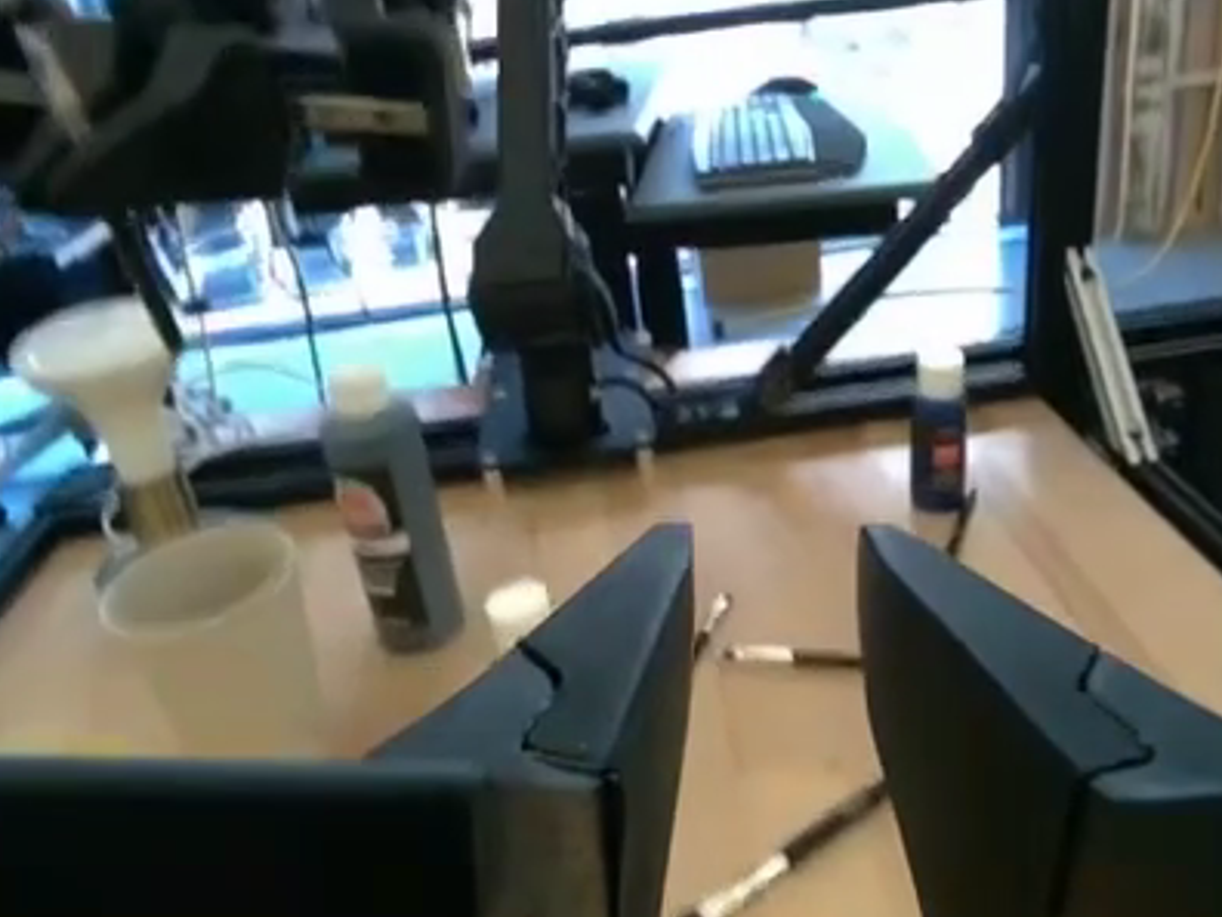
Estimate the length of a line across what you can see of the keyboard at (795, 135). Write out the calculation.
True span ≈ 20.8 cm
Edges: (691, 147), (857, 129)
Span in pixels = √((857 - 691)² + (147 - 129)²) = 167 px
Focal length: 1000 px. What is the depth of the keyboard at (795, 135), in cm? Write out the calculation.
Distance from the camera = focal length × true span / span in pixels = 1000 × 20.8 / 167 = 124.6 cm
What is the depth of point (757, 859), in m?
0.410
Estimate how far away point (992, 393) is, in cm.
75.0
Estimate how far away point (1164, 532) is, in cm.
58.2
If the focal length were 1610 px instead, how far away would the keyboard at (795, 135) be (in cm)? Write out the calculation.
Distance from the camera = focal length × true span / span in pixels = 1610 × 20.8 / 167 = 200.5 cm
